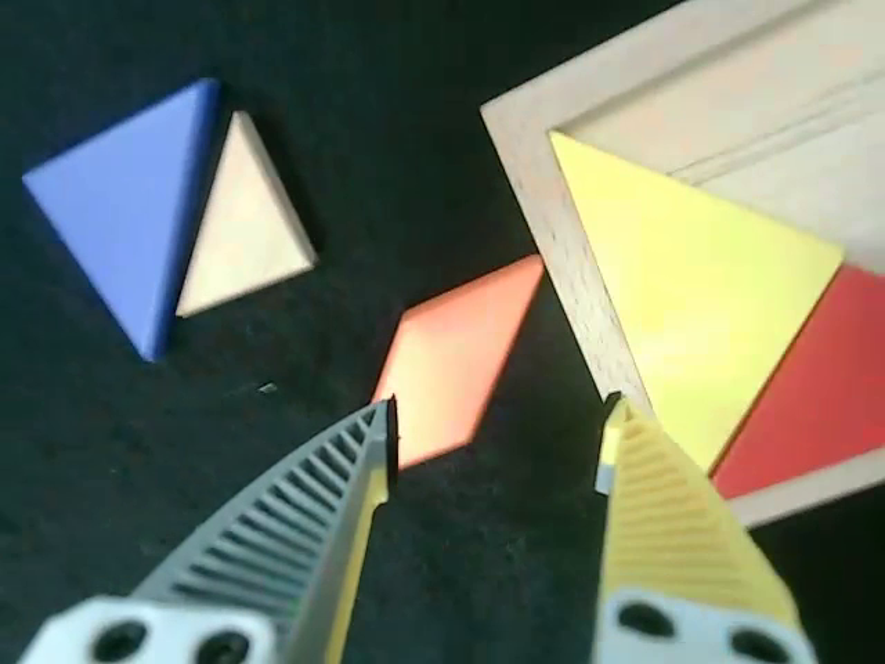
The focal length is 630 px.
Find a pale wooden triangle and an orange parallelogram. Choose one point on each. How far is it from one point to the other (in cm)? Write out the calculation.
Pale wooden triangle: at (242, 228), depth ~ 13.7 cm
Orange parallelogram: at (457, 353), depth ~ 15.1 cm
Difference in the image plane ~ 5.5 cm
Depth difference = 15.1 - 13.7 = 1.4 cm
Straight-line distance = sqrt(difference in the image plane**2 + depth difference**2) = sqrt(5.5**2 + 1.4**2) = 5.7 cm
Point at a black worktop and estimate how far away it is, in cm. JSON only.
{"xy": [416, 83], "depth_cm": 13.0}
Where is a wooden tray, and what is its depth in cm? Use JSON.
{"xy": [553, 208], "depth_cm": 13.5}
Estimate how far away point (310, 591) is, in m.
0.080
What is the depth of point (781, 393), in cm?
14.8
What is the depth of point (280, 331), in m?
0.153
